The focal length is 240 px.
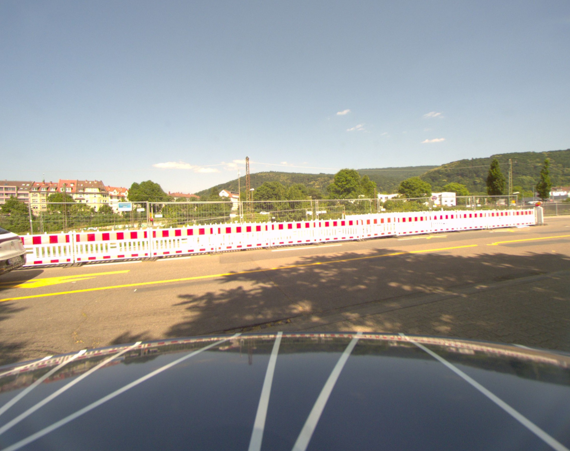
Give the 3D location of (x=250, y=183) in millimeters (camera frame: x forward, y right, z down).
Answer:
(36320, -5442, -6630)

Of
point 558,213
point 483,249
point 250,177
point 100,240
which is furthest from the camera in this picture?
point 250,177

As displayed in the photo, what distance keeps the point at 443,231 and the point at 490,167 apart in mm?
18884

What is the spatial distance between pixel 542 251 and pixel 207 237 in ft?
38.0

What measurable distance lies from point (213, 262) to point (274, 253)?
2.26m

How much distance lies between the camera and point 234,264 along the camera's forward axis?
7714 millimetres

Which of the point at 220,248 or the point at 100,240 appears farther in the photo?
the point at 220,248

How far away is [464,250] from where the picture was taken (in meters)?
8.74

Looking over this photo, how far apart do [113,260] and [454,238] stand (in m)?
14.2

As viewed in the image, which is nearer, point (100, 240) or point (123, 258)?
point (100, 240)

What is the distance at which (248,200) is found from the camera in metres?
36.4

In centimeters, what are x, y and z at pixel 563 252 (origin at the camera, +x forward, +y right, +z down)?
(805, 920, 86)

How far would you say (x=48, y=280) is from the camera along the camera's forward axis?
652 cm

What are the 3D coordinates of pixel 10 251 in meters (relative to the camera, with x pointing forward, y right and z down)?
(5.44, -6.47, 0.60)

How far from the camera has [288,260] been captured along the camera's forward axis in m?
8.06

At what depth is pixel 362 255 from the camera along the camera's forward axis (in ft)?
27.6

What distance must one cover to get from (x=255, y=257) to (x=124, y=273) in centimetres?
416

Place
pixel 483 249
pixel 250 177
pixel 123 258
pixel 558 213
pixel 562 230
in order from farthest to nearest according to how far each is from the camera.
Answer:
pixel 250 177, pixel 558 213, pixel 562 230, pixel 483 249, pixel 123 258

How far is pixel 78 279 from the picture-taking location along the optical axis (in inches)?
256

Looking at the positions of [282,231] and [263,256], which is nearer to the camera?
[263,256]

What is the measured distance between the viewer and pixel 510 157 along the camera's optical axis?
42434 millimetres

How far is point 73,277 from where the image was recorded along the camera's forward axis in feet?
22.2

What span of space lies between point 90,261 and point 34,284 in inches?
59.0
